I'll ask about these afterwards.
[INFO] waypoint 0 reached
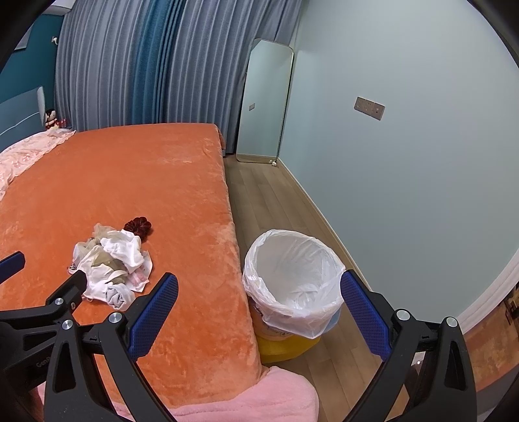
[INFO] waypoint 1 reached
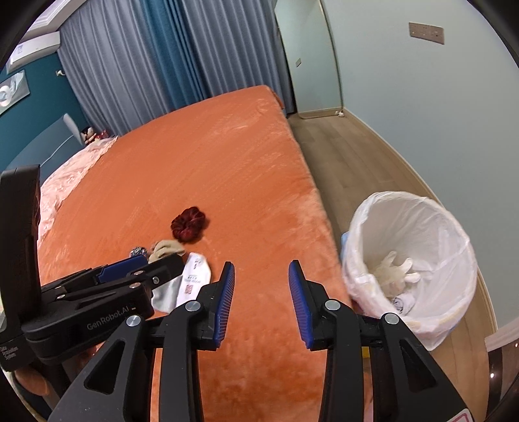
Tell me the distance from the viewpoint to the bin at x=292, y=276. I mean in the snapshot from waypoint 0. about 0.619 m
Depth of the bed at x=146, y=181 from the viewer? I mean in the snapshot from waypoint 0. about 0.680 m
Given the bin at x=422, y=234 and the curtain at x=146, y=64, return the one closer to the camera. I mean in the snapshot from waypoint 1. the bin
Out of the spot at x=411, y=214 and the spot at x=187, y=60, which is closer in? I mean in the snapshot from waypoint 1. the spot at x=411, y=214
